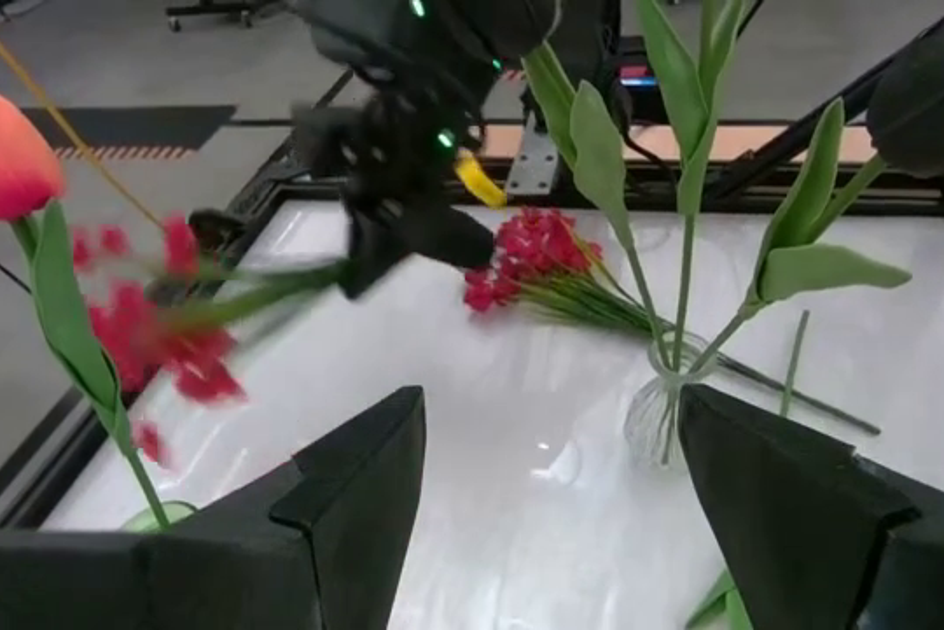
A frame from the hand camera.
How far is the green leaf at (x=600, y=167) from where the picture was taken, in centimetres? Digits only.
Answer:
21.8
Relative to the hand, does the green leaf at (x=600, y=167) fall on the left or right?
Answer:
right
Should the end effector go left or right so it's aligned with the green stem at (x=801, y=326)?
Answer:
right
In the image seen by the wrist camera, must the arm shift upward or downward to aim at the green leaf at (x=600, y=167)?
Answer:
up
would 80 centimetres of forward travel leave the gripper short of the green stem at (x=801, y=326)
Answer:
Nope.
